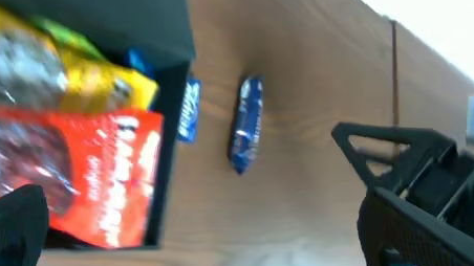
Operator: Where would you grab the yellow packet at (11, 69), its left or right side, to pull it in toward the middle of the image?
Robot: right
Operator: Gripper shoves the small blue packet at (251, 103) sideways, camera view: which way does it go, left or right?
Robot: right
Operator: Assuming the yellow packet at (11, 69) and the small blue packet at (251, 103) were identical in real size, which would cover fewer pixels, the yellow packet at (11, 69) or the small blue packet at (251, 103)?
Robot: the small blue packet
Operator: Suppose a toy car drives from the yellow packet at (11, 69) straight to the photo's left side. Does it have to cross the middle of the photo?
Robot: no
